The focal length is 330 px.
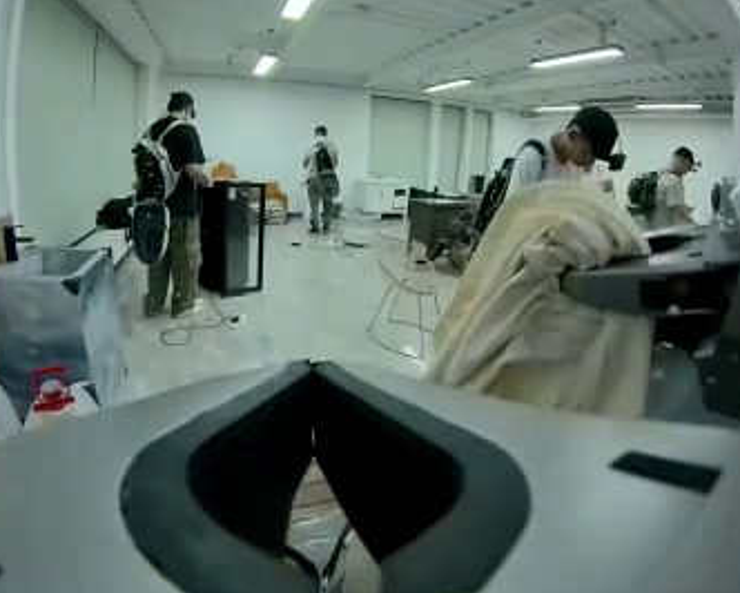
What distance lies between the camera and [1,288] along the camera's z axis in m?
0.878

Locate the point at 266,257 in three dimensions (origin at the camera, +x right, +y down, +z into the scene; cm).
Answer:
(-120.2, -42.6, 380.3)

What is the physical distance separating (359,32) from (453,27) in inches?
42.73

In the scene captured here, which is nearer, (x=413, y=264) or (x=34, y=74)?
(x=34, y=74)

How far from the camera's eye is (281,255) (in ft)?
12.970

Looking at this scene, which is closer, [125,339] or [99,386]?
[99,386]

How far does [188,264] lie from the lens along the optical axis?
2159 millimetres

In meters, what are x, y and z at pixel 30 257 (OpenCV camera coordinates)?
(-1.577, -0.070, 1.108)

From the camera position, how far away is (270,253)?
395.1 centimetres

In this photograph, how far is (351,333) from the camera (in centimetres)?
254.1

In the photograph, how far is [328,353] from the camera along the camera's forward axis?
2271 mm

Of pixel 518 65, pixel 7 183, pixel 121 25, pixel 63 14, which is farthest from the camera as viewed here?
pixel 518 65

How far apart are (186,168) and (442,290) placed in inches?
102.05

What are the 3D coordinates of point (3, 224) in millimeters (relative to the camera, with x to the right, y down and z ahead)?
(-1651, -205, 968)

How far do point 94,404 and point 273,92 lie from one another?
189.10 inches

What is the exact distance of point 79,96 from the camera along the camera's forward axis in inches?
69.34

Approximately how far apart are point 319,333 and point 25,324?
180.8 cm

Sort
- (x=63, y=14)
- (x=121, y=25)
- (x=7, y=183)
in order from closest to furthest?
(x=7, y=183) → (x=63, y=14) → (x=121, y=25)

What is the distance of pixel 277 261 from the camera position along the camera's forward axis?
372.0 centimetres

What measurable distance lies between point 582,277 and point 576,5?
3.175 metres

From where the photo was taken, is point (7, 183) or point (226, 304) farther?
point (226, 304)

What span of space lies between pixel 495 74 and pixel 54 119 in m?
5.678

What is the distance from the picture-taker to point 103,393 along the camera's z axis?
129.6cm
